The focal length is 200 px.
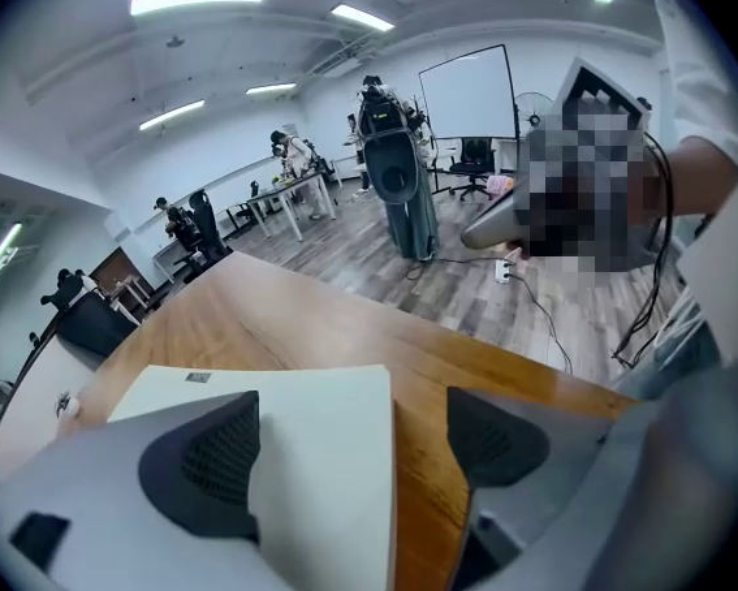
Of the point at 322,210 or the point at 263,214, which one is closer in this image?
the point at 322,210

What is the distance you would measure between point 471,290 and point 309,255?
5.577 ft

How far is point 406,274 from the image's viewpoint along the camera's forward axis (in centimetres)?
149.1

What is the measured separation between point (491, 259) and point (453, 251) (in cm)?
31.5

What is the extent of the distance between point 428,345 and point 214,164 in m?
5.54

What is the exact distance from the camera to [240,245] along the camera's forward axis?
133.41 inches

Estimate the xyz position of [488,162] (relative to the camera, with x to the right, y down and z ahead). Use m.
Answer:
(1.499, -1.637, 1.961)

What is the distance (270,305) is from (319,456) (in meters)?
0.28

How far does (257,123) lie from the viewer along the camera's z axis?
3508 millimetres

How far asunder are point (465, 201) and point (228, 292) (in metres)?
2.86

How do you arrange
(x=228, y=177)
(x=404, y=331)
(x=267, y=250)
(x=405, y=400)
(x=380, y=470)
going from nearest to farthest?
(x=380, y=470)
(x=405, y=400)
(x=404, y=331)
(x=267, y=250)
(x=228, y=177)

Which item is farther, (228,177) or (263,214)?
(263,214)

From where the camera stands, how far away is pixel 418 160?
1.08m

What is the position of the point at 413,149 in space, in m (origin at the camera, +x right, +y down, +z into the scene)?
(0.280, -0.888, 1.022)

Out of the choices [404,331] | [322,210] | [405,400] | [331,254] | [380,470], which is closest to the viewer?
[380,470]

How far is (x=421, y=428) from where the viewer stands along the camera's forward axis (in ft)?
0.44

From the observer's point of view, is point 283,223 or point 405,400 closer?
point 405,400

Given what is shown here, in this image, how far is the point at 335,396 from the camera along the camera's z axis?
0.10 meters

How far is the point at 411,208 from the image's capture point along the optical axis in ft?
4.33

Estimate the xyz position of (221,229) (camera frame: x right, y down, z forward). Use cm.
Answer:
(-349.1, -159.1, 383.8)

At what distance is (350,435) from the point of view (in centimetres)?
8.3

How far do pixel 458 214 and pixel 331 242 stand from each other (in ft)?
5.07

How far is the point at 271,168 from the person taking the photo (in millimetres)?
4292
